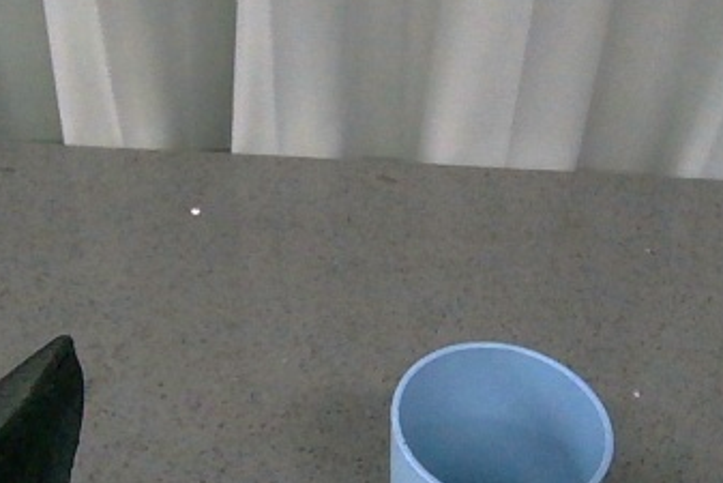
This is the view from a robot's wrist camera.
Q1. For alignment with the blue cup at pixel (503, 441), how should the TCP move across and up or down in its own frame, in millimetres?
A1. Right: 56 millimetres; down: 204 millimetres

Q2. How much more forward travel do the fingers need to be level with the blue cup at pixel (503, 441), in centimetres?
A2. 18.3 centimetres

